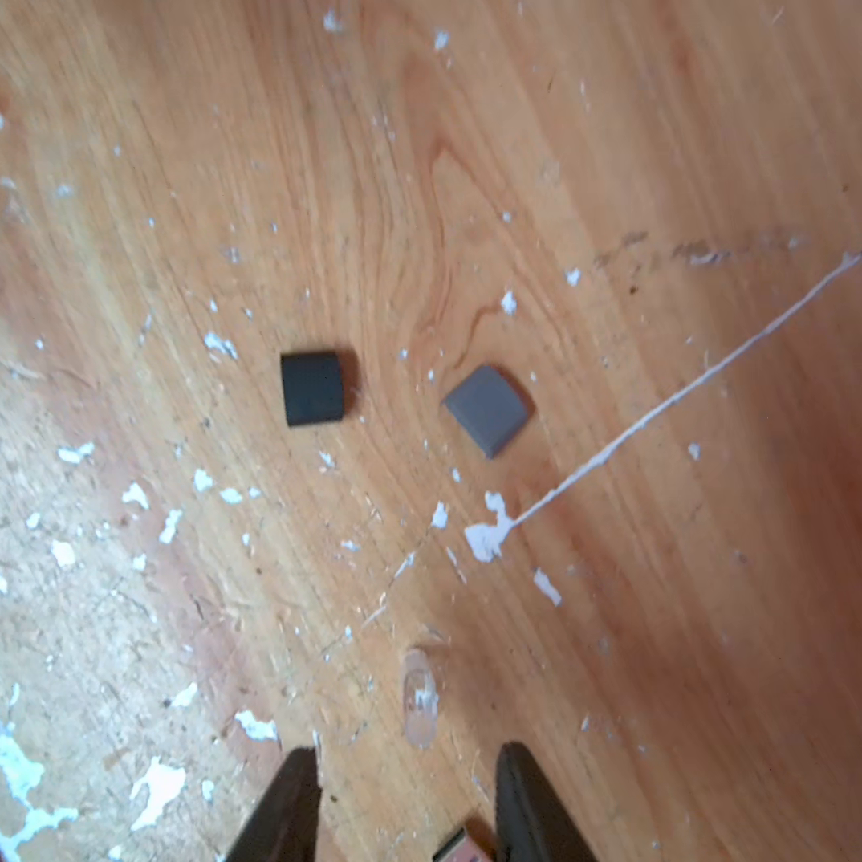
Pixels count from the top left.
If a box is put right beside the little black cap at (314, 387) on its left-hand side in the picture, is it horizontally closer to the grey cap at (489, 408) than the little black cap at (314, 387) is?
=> No
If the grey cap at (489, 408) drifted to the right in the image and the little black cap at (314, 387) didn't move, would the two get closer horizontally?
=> No
